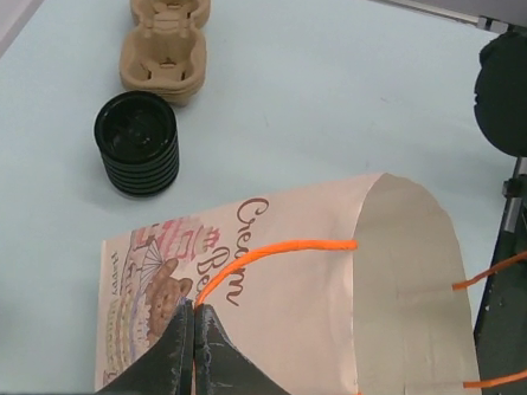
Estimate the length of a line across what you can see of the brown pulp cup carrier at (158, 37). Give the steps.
True span ≈ 9.8 cm
Edge pixels: (127, 35), (204, 41)
Span in the image = sqrt((204 - 127)^2 + (41 - 35)^2) = 77 px
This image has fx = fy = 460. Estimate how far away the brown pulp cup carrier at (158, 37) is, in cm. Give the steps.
Depth = focal length * true span / span in the image = 460 * 9.8 / 77 = 58.5 cm
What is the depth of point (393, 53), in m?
0.625
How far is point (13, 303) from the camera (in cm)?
53.0
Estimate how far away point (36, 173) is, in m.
0.593
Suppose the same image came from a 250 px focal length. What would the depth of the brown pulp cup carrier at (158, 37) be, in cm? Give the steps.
Depth = focal length * true span / span in the image = 250 * 9.8 / 77 = 31.8 cm
